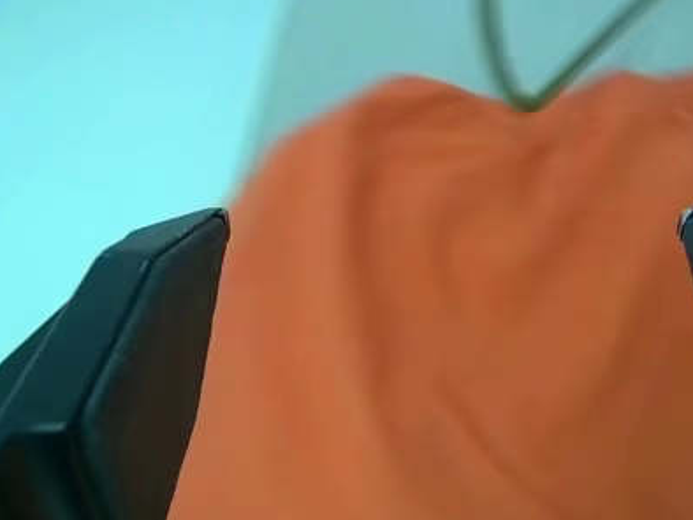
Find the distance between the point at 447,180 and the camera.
31.1cm
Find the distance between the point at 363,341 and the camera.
28.6cm
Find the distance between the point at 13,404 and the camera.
6.6cm
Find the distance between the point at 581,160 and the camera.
28.8cm
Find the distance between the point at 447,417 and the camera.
25.7cm
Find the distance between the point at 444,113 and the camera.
32.7cm
